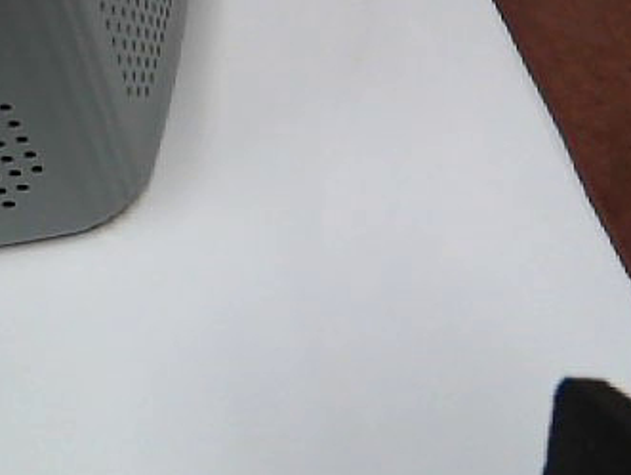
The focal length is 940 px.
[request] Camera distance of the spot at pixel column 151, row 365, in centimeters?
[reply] 42.0 cm
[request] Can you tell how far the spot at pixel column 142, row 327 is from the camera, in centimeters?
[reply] 43.2 cm
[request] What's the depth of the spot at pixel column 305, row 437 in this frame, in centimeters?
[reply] 39.3 cm
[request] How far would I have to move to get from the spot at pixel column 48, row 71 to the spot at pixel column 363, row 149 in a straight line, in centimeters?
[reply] 17.7 cm
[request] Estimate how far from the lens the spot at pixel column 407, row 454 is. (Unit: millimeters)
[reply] 384 mm
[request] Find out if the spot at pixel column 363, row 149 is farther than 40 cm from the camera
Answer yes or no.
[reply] yes
